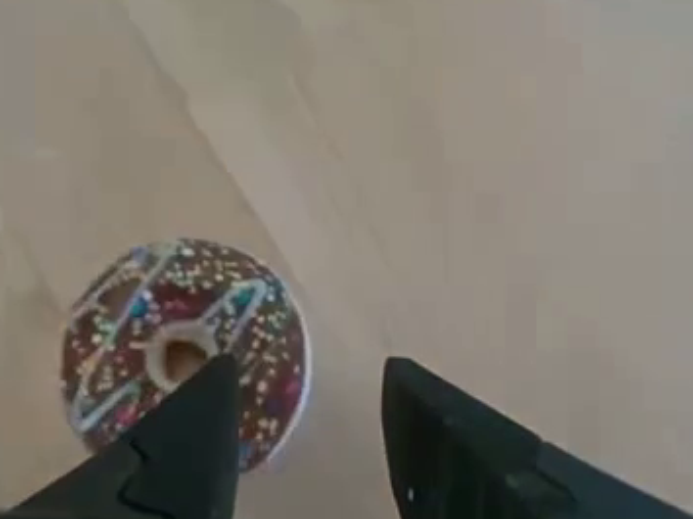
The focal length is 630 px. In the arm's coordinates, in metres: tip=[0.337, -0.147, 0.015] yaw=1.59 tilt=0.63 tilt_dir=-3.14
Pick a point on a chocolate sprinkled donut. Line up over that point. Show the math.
Chocolate sprinkled donut: at (190, 339)
Where the gripper would land: (308, 410)
Error right in the image ≈ -0.023 m
Error up in the image ≈ 0.012 m
Image right, in the arm's axes = (cos(yaw), sin(yaw)) = (cos(1.59), sin(1.59)) = (-0.019, 1.000)
Image up, in the arm's axes = (-sin(yaw), cos(yaw)) = (-1.000, -0.019)
Move = error right · image right + error up · image up = -0.023 · (-0.019, 1.000) + 0.012 · (-1.000, -0.019) = (-0.012, -0.023) m
Target = tip + move = (0.337, -0.147) + (-0.012, -0.023) = (0.325, -0.170) m
Distance to move = √((-0.012)² + (-0.023)²) = 0.026 m
Lined up before the move (within 0.02 m)? 0.026 ≥ 0.02, so no
